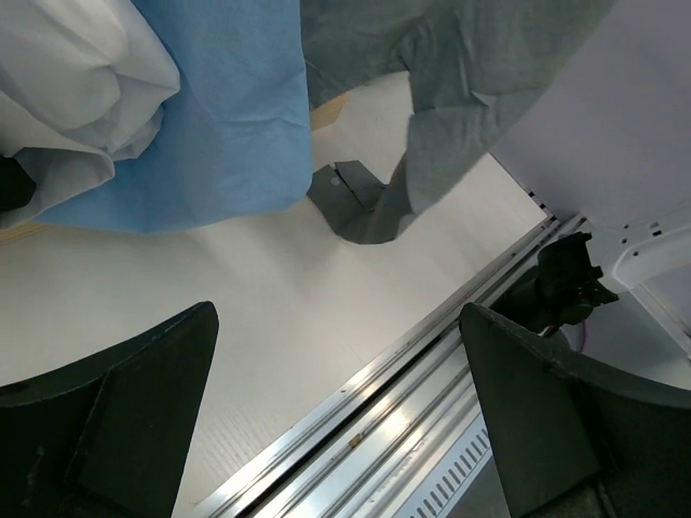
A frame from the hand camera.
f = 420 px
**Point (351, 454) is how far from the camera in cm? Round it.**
42 cm

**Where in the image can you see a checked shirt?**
not in frame

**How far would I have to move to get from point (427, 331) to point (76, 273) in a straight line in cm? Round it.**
39 cm

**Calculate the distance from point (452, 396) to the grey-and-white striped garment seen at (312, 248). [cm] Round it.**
not in this picture

